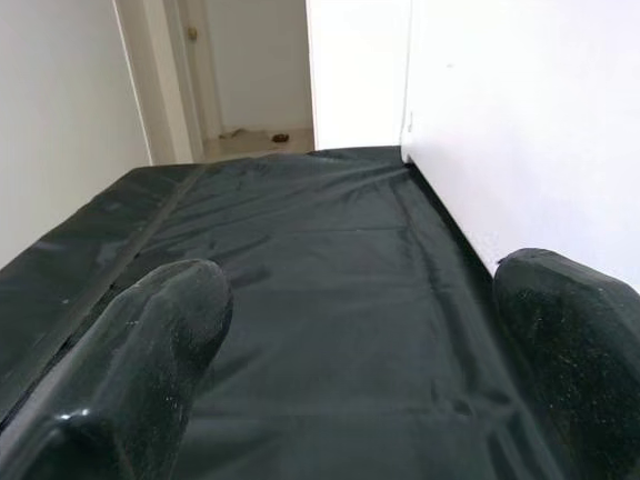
1. Which is nearer to the camera, would you say: the spot at pixel (402, 440) or the spot at pixel (192, 316)?
spot at pixel (192, 316)
2. Which is nearer to the camera, would you say: the spot at pixel (412, 108) or the spot at pixel (360, 310)?
spot at pixel (360, 310)
3. Which is nearer to the camera, would you say: the spot at pixel (238, 441) or the spot at pixel (313, 365)?
spot at pixel (238, 441)
4. Give an estimate of the distance between the spot at pixel (238, 441) and the spot at pixel (412, 108). Use cm.
47.6
5. The spot at pixel (552, 329): less than 20 centimetres from camera?
Yes
6. What is the direct line distance between the spot at pixel (313, 365) and the spot at pixel (360, 310)? Use cm.
6.6
7. How long would a straight line from the spot at pixel (192, 316) to the spot at pixel (552, 329) be? Use cm.
6.5
